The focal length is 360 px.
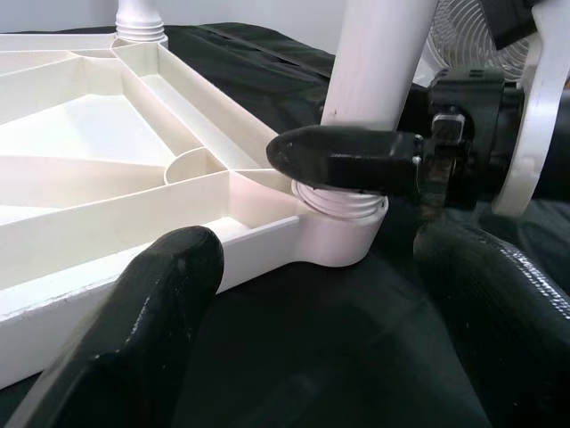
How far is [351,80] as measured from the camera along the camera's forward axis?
14.7 cm

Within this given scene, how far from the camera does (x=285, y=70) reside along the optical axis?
46.9cm

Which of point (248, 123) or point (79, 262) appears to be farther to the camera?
point (248, 123)

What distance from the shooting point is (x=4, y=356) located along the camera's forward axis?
0.114 metres

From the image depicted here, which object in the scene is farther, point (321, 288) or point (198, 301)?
point (321, 288)

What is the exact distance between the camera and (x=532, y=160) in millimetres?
123

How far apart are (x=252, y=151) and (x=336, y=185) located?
117mm

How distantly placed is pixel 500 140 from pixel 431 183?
28 mm

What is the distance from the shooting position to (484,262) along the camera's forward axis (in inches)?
2.81

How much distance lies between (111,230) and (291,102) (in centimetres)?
26.3

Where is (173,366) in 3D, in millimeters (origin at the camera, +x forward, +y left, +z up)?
(69, 22, -29)

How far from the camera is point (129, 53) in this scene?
1.087 ft

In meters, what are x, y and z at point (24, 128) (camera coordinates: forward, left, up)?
(0.258, 0.189, 0.060)

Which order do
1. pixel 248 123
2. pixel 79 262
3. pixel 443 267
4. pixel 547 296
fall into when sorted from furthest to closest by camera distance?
pixel 248 123, pixel 79 262, pixel 443 267, pixel 547 296

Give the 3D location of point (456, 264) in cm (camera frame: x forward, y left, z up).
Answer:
(7.8, -3.6, -1.1)

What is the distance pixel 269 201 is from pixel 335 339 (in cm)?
7.4

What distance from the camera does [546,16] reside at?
0.405ft

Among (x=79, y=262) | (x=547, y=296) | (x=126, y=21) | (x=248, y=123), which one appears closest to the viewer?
(x=547, y=296)

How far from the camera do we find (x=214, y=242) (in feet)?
0.307

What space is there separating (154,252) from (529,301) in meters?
0.071

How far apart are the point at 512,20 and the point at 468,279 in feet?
0.373

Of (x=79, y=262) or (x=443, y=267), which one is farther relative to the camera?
(x=79, y=262)

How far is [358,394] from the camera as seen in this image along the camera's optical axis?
0.145m
